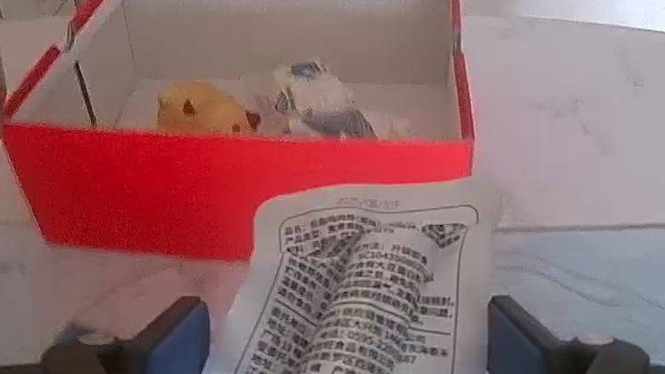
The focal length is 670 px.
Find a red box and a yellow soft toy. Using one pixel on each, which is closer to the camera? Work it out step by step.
Red box: at (100, 176), depth ≈ 37.0 cm
Yellow soft toy: at (190, 107), depth ≈ 46.4 cm
Depths: 37.0 < 46.4
Closer to the camera: red box
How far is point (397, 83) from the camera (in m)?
0.553
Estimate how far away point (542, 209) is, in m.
0.445
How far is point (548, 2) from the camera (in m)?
1.325
